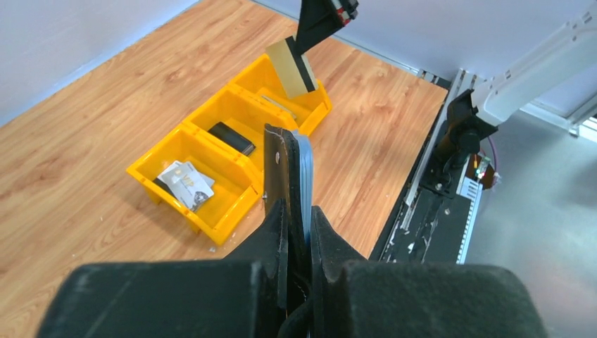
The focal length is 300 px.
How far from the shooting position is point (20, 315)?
0.41 metres

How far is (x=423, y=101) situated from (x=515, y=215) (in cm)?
31.6

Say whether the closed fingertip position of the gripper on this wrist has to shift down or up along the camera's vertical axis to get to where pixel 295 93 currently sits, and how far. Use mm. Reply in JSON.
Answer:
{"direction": "up", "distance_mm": 142}

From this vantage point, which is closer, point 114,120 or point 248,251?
point 248,251

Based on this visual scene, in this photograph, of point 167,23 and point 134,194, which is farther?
point 167,23

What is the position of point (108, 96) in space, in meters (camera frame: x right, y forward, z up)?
(-0.409, 0.630, 0.157)

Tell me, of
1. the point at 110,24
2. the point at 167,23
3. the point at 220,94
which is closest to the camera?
the point at 220,94

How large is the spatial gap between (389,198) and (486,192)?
208 mm

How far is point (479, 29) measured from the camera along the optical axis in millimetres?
714

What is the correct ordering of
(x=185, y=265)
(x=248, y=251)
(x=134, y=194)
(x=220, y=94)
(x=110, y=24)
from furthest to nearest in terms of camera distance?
(x=110, y=24)
(x=220, y=94)
(x=134, y=194)
(x=248, y=251)
(x=185, y=265)

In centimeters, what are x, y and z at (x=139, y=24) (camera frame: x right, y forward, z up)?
(-40.0, 73.1, 35.7)

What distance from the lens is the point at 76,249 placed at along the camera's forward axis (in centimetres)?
46.5

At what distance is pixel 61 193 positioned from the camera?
510mm

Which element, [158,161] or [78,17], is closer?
[158,161]

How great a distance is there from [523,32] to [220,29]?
0.72m

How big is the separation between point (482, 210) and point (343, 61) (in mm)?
469

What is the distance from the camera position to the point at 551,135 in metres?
0.71

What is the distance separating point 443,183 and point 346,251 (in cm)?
57.2

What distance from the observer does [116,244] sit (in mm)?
476

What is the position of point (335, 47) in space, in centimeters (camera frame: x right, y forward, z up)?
(8.3, 79.7, 32.7)

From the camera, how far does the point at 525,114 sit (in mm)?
744

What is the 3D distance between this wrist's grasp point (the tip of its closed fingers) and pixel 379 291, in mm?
117

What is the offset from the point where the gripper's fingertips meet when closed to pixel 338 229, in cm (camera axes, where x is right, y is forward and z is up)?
(6.2, 38.1, -8.2)

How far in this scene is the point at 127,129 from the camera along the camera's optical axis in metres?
0.59

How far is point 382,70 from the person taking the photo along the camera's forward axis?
0.77 meters

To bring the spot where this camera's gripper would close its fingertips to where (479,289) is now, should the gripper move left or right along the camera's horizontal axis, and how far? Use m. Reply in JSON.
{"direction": "right", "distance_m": 0.020}

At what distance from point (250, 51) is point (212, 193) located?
411mm
